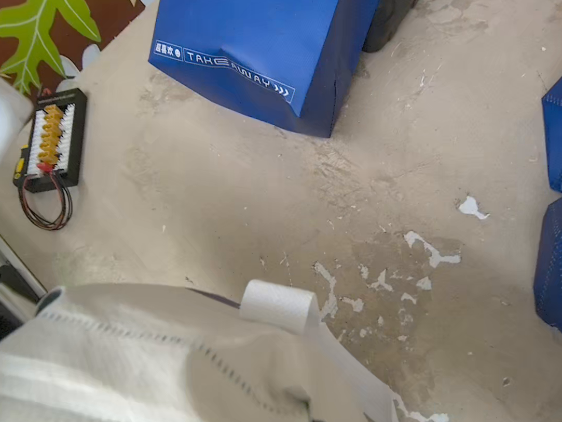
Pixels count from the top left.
(1) Can you tell how far the spot at x=408, y=304 is from the camera?
Solution: 350 mm
(2) I want to know how far the spot at x=10, y=310 is from the camera.
Solution: 135 mm
(3) depth from camera for the spot at x=371, y=84
Solution: 465 mm
(4) what is distance between the spot at x=393, y=229 and the spot at x=322, y=69
Solution: 172 mm
(5) How far is the spot at x=354, y=13 from me, looking through this camera?
Solution: 369 mm
(6) What's the depth to the spot at x=322, y=69?
Solution: 348 mm
